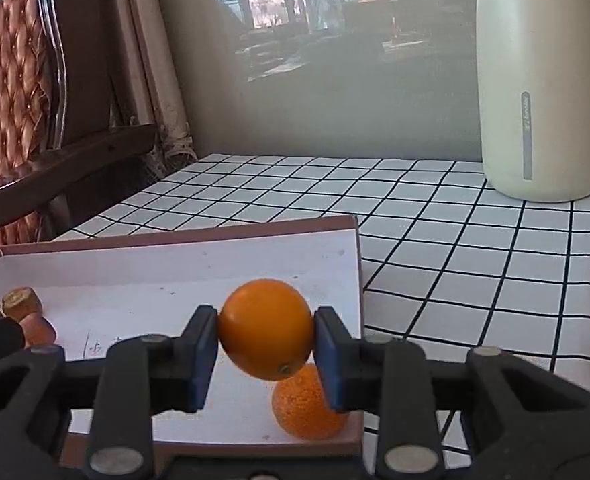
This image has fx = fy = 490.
Question: I need to know: is the spot at [263, 330] over 6 cm from the camera?
Answer: yes

Question: Quick sanity check: the spot at [474, 304] more than 20 cm out from the camera?
Answer: yes

Question: Which is farther from the spot the photo was taken from, the spot at [76, 93] or the spot at [106, 430]?
Answer: the spot at [76, 93]

